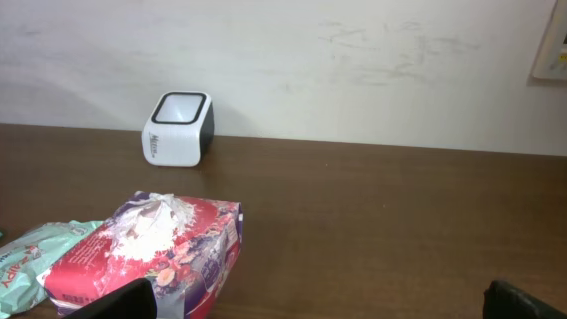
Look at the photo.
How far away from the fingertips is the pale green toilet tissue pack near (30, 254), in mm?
324

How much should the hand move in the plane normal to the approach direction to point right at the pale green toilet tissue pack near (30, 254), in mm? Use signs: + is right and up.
(-258, -111)

